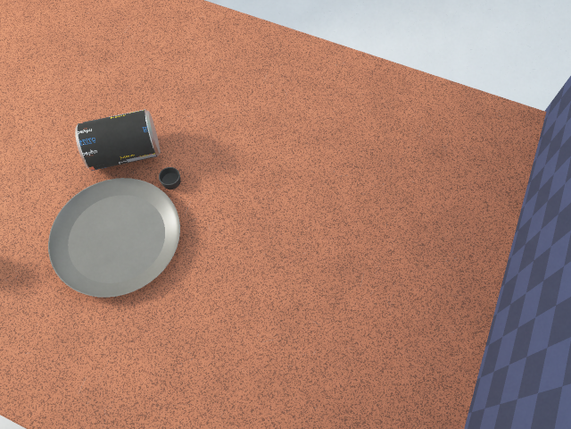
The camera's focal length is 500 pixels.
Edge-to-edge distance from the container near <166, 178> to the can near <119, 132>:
0.9 inches
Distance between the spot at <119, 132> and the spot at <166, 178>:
3.9 inches
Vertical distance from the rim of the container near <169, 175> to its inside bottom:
0.5 inches
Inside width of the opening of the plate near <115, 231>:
7.4 inches
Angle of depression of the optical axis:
63°
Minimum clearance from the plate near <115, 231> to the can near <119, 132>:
0.8 inches
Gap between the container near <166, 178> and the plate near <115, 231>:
0.3 inches
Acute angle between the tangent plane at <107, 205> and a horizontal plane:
0°
